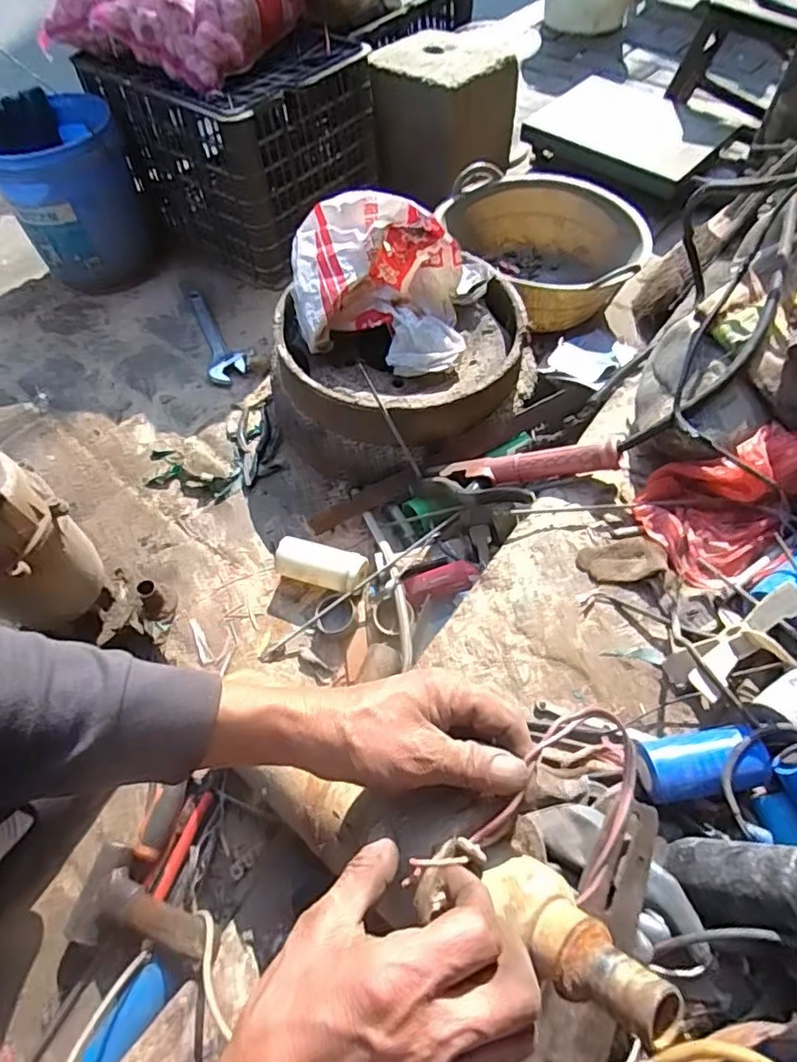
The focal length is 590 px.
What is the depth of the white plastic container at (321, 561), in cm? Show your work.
Edges: (275, 553), (366, 577)
Real size across the view ≈ 13.0 cm
Size in pixels = √((366 - 275)² + (577 - 553)²) = 94 px
Depth = focal length · real size / size in pixels = 590 · 13.0 / 94 = 81.6 cm
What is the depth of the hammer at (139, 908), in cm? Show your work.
Edges: (69, 916), (206, 937)
Real size across the view ≈ 13.3 cm
Size in pixels = √((206 - 69)² + (937 - 916)²) = 139 px
Depth = focal length · real size / size in pixels = 590 · 13.3 / 139 = 56.5 cm
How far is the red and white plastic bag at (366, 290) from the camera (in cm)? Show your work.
Edges: (395, 194), (395, 376)
Real size across the view ≈ 27.3 cm
Size in pixels = 376 - 194 = 182 px
Depth = focal length · real size / size in pixels = 590 · 27.3 / 182 = 88.5 cm
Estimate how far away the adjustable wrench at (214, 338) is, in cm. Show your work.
Edges: (198, 292), (223, 387)
Real size across the view ≈ 19.2 cm
Size in pixels = √((223 - 198)² + (387 - 292)²) = 98 px
Depth = focal length · real size / size in pixels = 590 · 19.2 / 98 = 115.6 cm
